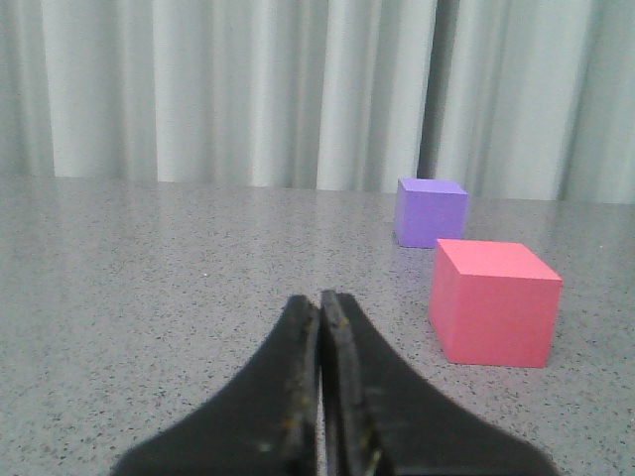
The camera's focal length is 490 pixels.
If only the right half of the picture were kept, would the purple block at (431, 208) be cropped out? no
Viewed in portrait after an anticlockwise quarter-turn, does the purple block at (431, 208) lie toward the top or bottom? top
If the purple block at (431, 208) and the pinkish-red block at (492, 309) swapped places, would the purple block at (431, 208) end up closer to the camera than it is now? yes
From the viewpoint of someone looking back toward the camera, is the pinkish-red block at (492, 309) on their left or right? left
